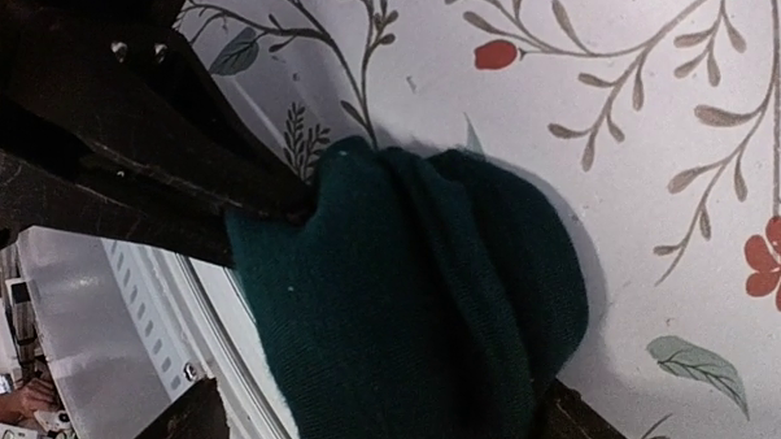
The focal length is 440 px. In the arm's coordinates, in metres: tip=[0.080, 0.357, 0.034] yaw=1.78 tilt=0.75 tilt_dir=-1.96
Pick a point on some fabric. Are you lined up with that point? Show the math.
Fabric: at (419, 313)
Spot straight below the gripper: (373, 401)
Gap right in the picture ≈ 0.014 m
Gap up in the picture ≈ 0.026 m
Picture right, in the arm's axes = (cos(yaw), sin(yaw)) = (cos(1.78), sin(1.78)) = (-0.208, 0.978)
Picture up, in the arm's axes = (-sin(yaw), cos(yaw)) = (-0.978, -0.208)
Move = gap right × picture right + gap up × picture up = 0.014 × (-0.208, 0.978) + 0.026 × (-0.978, -0.208) = (-0.028, 0.008) m
New position = tip + move = (0.080, 0.357) + (-0.028, 0.008) = (0.052, 0.365) m
Distance to move = √((-0.028)² + 0.008²) = 0.029 m
Lined up (within 0.02 m)? 0.029 ≥ 0.02, so no
